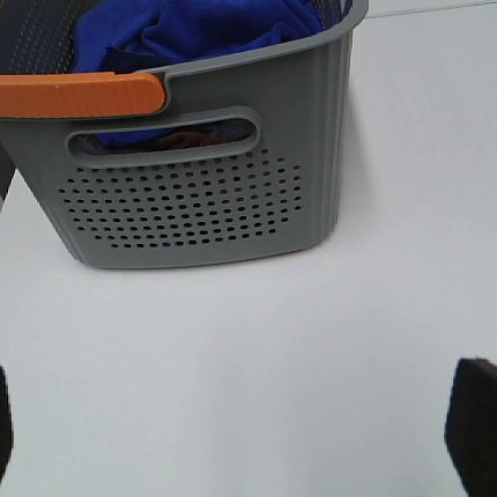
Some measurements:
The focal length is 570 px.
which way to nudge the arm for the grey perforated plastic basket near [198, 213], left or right left
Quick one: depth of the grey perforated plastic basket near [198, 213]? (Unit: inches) 16.2
